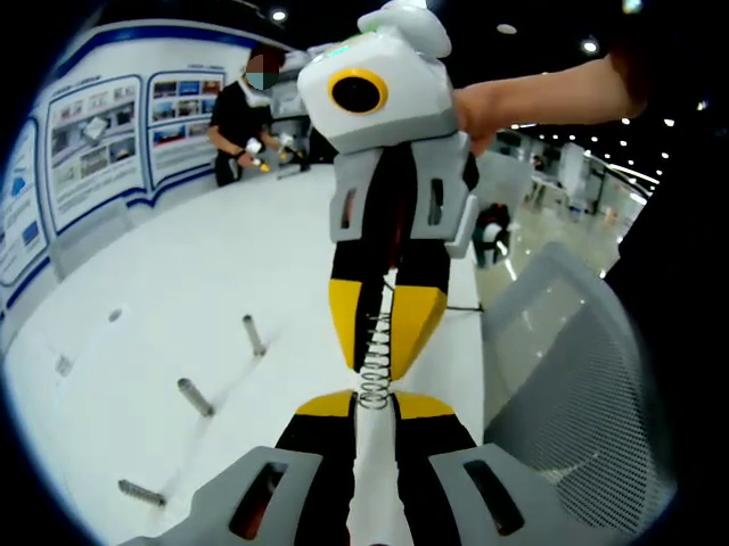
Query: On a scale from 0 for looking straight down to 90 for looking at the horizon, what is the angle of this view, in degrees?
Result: 57
